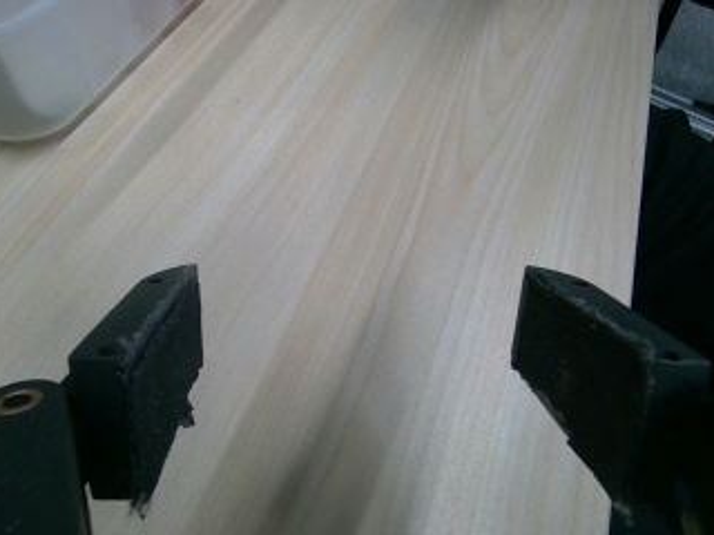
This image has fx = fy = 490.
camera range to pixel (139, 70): 18.2 centimeters
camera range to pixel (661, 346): 7.1 centimeters
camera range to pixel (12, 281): 13.5 centimeters
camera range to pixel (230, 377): 13.6 centimeters
